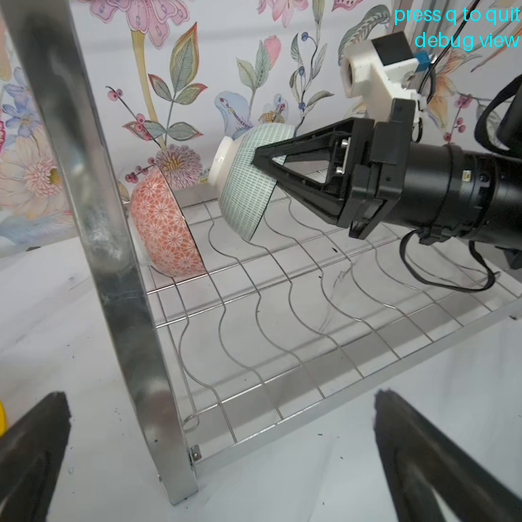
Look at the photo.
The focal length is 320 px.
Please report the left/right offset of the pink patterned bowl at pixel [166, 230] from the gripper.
Just about 4.7 centimeters to the left.

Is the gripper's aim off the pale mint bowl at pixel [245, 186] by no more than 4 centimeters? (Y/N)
Y

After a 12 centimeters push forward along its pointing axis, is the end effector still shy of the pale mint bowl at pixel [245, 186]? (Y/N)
Y

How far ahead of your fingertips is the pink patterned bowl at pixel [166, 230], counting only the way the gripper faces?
Looks like 19.5 centimeters.

